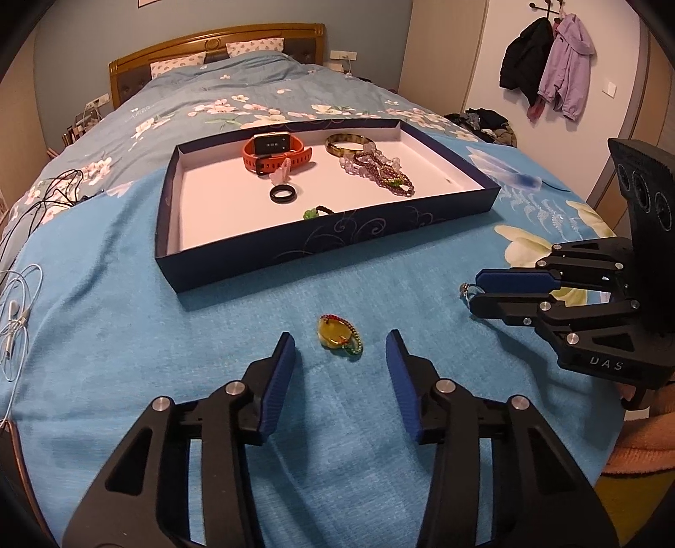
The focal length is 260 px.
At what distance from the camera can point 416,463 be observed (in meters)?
0.094

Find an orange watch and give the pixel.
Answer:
[273, 151]

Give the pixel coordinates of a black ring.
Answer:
[283,195]

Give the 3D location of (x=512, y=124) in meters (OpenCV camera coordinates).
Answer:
(1.161, -0.996, 1.251)

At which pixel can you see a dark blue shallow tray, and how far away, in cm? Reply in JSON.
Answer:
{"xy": [295, 249], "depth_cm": 16.1}

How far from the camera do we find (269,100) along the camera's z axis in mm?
729

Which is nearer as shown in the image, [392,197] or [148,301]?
[148,301]

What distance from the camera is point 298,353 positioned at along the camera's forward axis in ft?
0.419

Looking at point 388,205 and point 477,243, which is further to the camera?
point 477,243

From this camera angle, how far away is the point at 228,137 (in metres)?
0.243

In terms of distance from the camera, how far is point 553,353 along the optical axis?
135 millimetres

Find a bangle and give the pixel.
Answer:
(349,144)

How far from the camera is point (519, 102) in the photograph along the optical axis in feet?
3.662

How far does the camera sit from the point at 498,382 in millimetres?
123

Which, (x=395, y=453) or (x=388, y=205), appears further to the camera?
(x=388, y=205)

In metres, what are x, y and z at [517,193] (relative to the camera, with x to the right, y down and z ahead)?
(0.245, -0.108, 0.287)

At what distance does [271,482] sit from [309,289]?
0.110m

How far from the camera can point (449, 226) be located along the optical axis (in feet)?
0.692

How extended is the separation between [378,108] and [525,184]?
27.49 inches

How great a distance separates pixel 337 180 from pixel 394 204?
9.0cm

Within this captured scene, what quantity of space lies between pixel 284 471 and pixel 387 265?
13.8 centimetres
